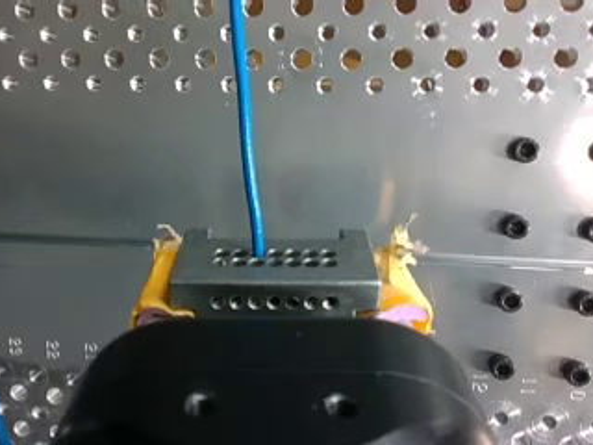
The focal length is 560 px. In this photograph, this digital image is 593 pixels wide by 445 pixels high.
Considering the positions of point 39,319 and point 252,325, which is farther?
point 39,319

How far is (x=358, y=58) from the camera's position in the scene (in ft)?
0.75

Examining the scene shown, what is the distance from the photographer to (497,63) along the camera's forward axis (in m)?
0.23

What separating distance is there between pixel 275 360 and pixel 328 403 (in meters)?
0.01

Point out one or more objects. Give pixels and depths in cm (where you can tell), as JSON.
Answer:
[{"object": "dark grey rectangular connector block", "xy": [271, 269], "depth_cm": 11.2}, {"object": "thin blue cable", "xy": [245, 119]}]

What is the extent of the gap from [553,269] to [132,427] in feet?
0.74

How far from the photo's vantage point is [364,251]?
4.71 inches

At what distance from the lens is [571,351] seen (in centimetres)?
25.7

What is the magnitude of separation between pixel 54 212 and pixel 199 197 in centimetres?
7.0

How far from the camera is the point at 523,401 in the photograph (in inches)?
10.43

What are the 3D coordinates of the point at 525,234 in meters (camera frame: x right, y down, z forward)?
(0.098, 0.005, 0.243)

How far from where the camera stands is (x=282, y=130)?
0.24 m

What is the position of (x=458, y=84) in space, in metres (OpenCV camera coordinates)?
(0.064, -0.055, 0.227)

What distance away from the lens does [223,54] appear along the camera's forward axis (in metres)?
0.23

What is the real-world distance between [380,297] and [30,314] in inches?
8.43

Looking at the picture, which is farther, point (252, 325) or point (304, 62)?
point (304, 62)

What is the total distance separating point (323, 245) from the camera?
0.12 m
